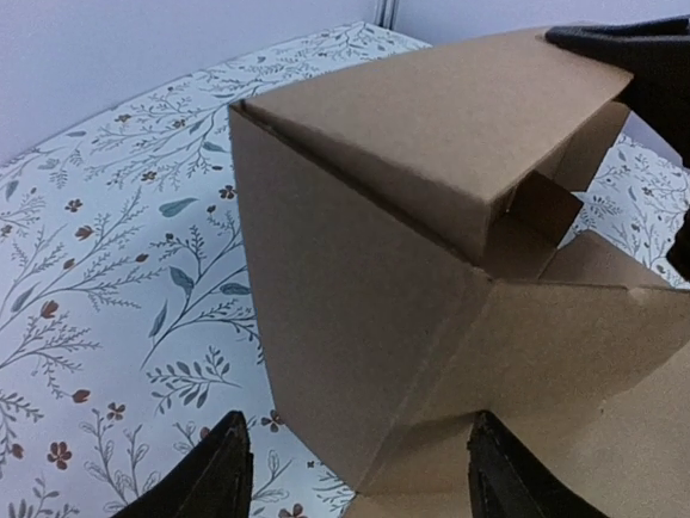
[INFO] alignment offset from the tool axis to the box at [408, 208] (millimeters; use signs: + is right and down): (7, -62)
[INFO] sensor-to-box at [408, 208] distance (millimeters): 64
